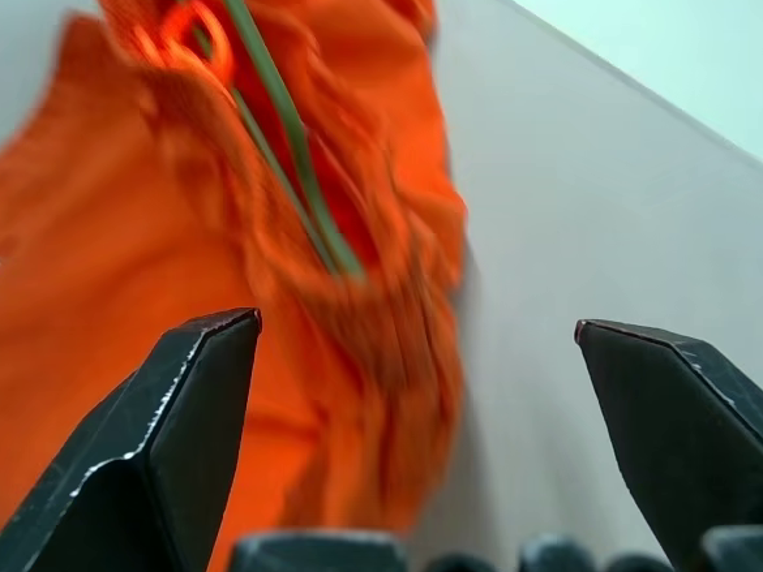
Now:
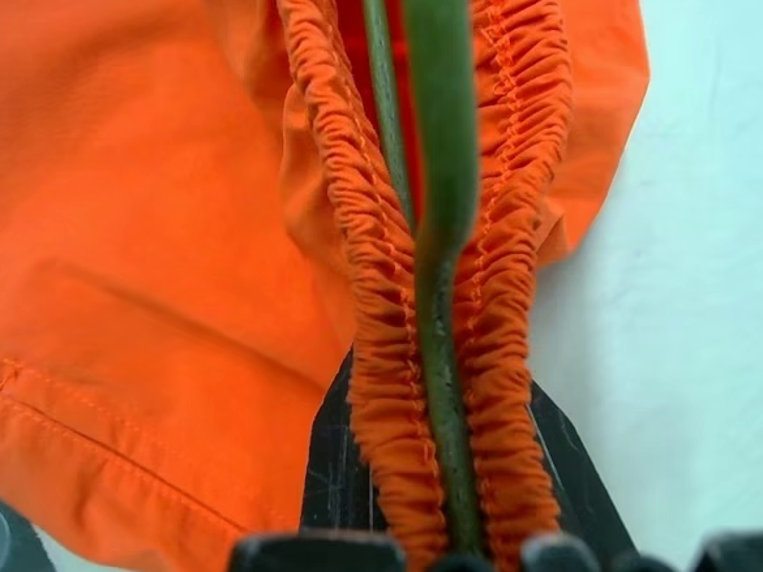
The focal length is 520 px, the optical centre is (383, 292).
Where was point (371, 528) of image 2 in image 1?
on the gripper
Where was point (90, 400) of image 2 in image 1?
hidden
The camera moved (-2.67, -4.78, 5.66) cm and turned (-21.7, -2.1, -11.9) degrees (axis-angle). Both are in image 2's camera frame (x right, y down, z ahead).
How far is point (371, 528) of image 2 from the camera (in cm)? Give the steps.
Same point in image 1: it moves with the camera, so can't triangulate
Estimated depth: about 5.7 cm
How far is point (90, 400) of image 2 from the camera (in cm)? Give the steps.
Same point in image 1: hidden, so can't triangulate
Estimated depth: about 12.3 cm
